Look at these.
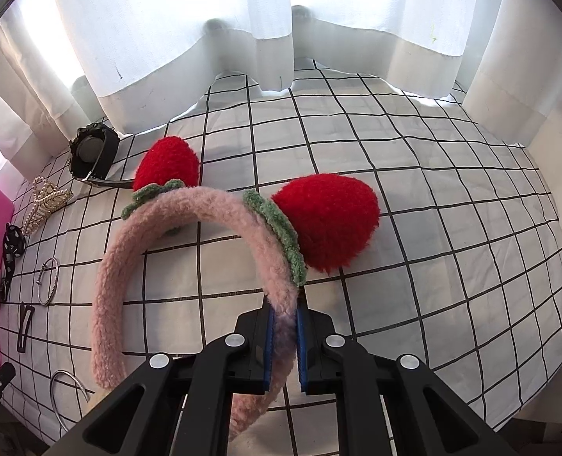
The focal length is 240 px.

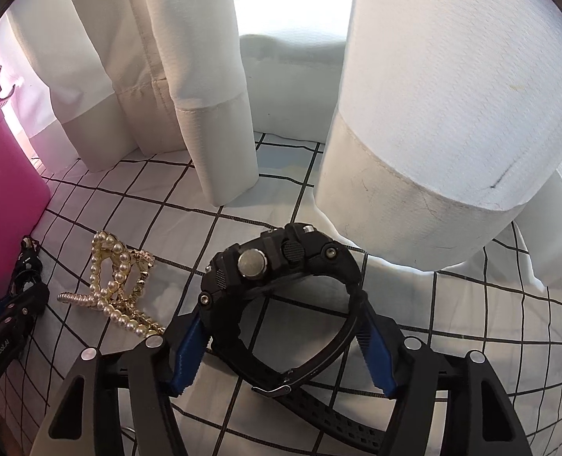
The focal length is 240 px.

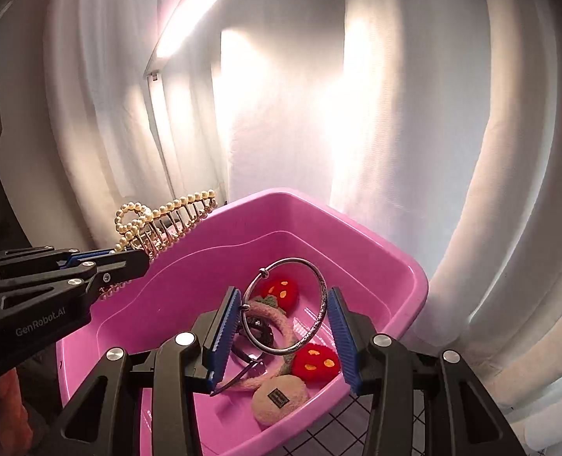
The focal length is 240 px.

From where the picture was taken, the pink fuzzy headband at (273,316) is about 342 millimeters away.
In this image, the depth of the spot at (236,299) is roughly 109 millimeters.
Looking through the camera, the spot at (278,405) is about 227 millimeters away.
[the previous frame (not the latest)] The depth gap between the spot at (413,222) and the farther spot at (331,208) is 43 millimeters.
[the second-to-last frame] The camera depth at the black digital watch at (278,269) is 76 millimeters.
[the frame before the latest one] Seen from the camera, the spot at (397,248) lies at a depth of 112 millimeters.
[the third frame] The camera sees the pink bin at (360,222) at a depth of 271 millimeters.
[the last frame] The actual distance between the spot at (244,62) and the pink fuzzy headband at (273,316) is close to 367 millimeters.
